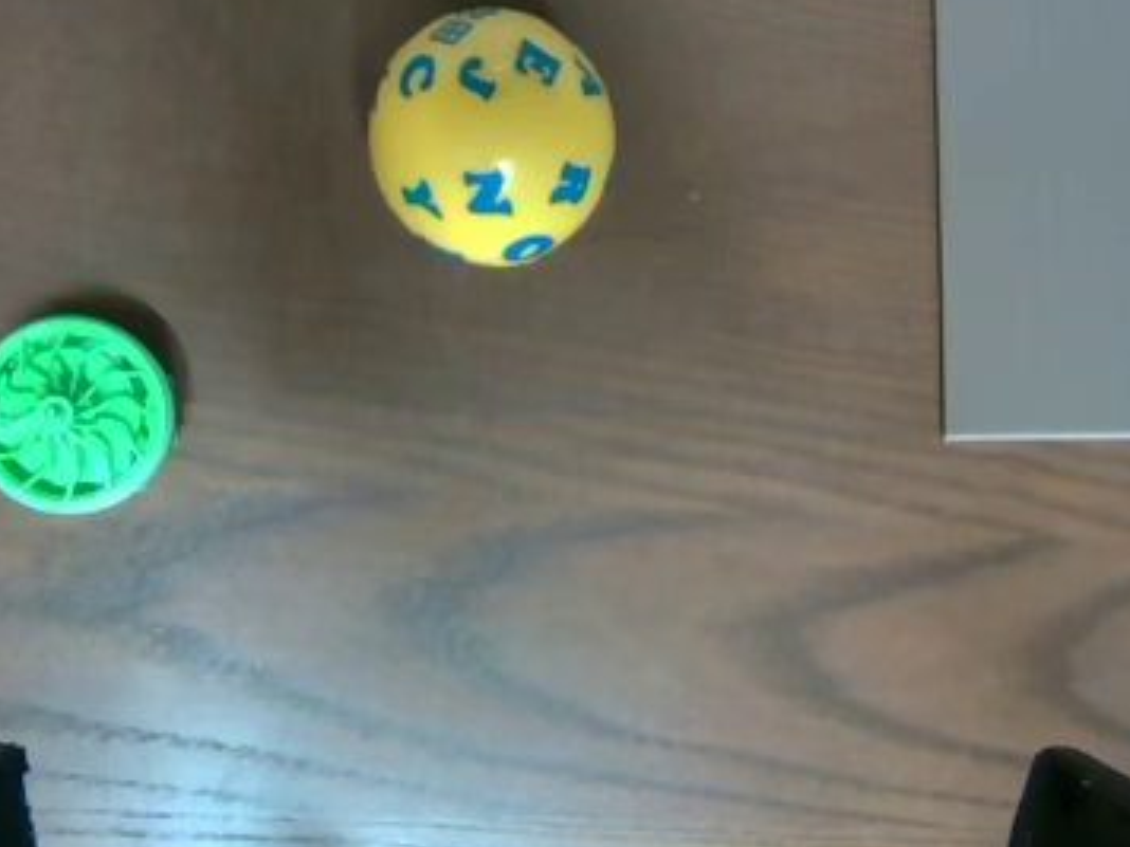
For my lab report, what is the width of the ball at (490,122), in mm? 61 millimeters.
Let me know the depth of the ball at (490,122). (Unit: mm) 247 millimeters.
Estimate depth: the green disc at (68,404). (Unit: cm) 26.6 centimeters.
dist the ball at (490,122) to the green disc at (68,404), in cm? 13.0 centimeters.
